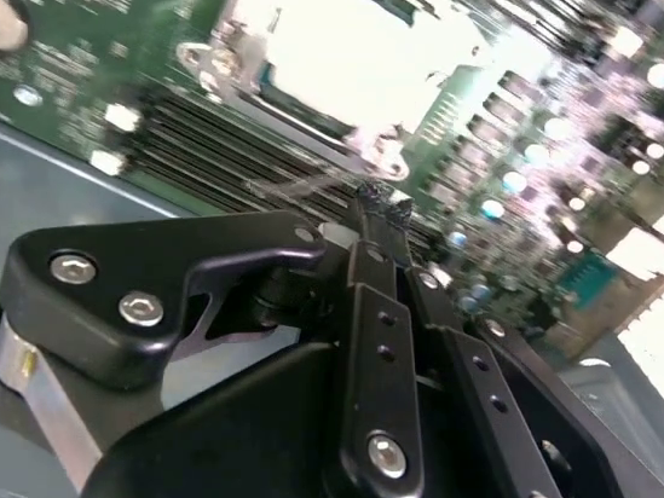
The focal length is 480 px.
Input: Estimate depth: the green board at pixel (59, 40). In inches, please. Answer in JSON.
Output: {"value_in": 7.2}
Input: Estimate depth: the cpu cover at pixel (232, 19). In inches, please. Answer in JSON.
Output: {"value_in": 6.9}
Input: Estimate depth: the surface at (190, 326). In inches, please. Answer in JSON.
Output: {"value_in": 3.7}
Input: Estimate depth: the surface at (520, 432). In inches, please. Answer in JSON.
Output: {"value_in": 3.1}
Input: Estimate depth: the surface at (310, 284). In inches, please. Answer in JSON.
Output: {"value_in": 4.3}
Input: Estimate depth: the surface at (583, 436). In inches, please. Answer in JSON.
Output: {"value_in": 3.5}
